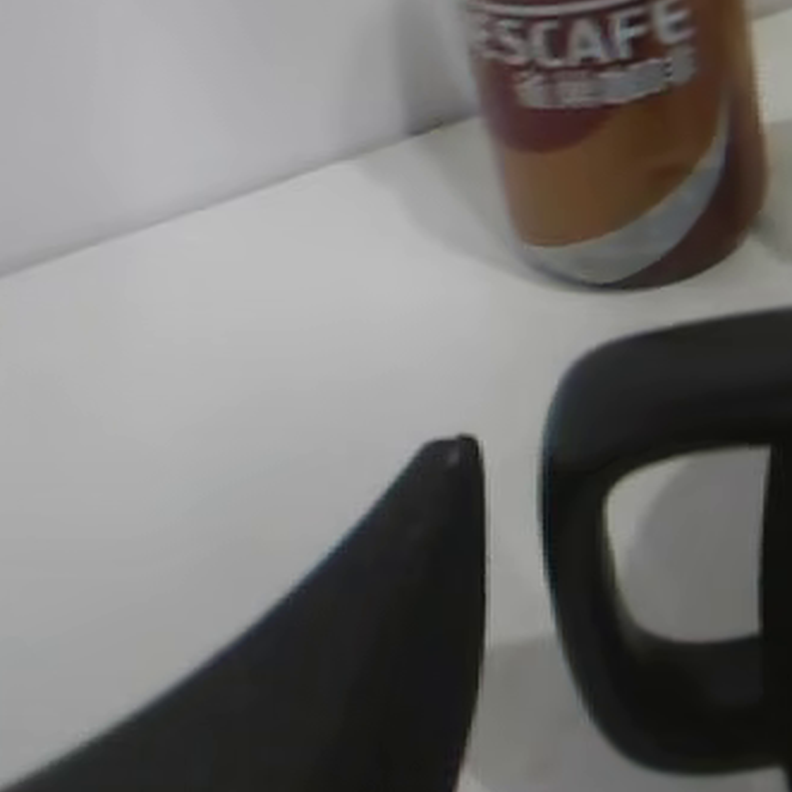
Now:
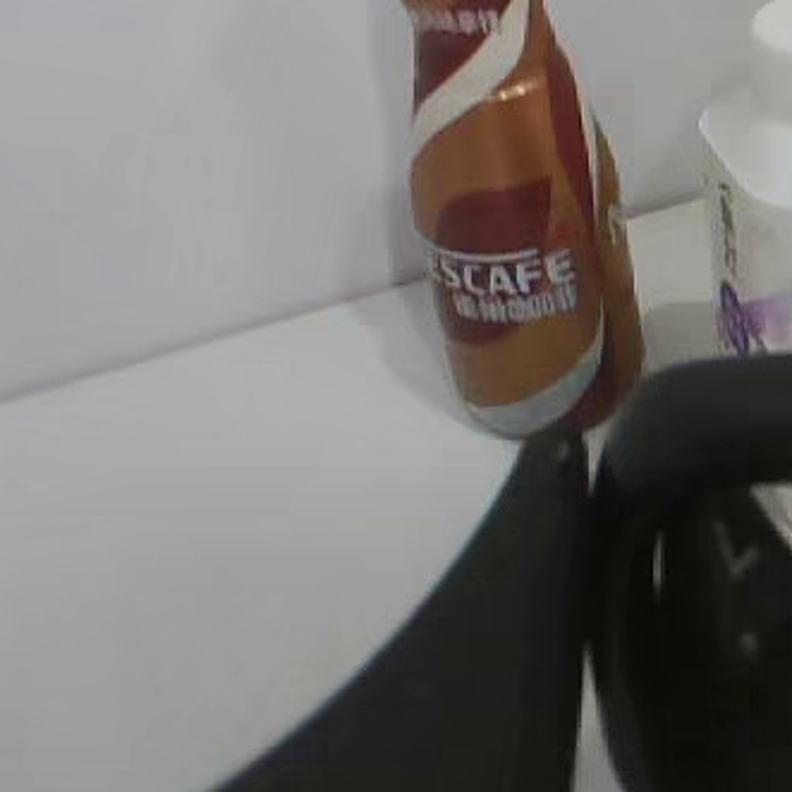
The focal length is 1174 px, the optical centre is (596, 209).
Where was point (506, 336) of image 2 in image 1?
[593, 131]
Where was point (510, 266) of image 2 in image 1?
[602, 18]
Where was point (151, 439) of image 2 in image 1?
[97, 335]
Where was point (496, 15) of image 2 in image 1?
out of view
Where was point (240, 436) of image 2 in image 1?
[221, 322]
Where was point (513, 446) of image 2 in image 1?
[596, 301]
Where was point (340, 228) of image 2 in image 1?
[333, 56]
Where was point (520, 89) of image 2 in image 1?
out of view
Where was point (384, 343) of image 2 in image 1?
[403, 200]
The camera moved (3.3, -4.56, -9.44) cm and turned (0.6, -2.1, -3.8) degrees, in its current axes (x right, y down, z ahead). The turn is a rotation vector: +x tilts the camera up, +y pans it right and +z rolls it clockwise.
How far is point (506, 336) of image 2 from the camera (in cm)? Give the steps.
Match in image 1: (593, 131)
Lens distortion: small
With the camera's turn undone = (593, 131) rotated by (-0.6, 2.1, 3.8) degrees = (641, 145)
Disparity in y = 145 - 336 = -191 px
Pixels from centre = 145 - 209 = -64 px
Depth = (focal length * move down - pixels from centre * move ahead) / disparity = (1174 * (-4.56) - (-64) * (-9.44)) / (-191) = (-5353.44 - 604.16) / (-191) = -5957.6 / (-191) = 31.2 cm
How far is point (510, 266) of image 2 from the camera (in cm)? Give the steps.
Match in image 1: (602, 18)
Lens distortion: small
With the camera's turn undone = (602, 18) rotated by (-0.6, 2.1, 3.8) degrees = (657, 33)
Disparity in y = 33 - 266 = -233 px
Pixels from centre = 33 - 209 = -176 px
Depth = (focal length * move down - pixels from centre * move ahead) / disparity = (1174 * (-4.56) - (-176) * (-9.44)) / (-233) = (-5353.44 - 1661.44) / (-233) = -7014.88 / (-233) = 30.1 cm
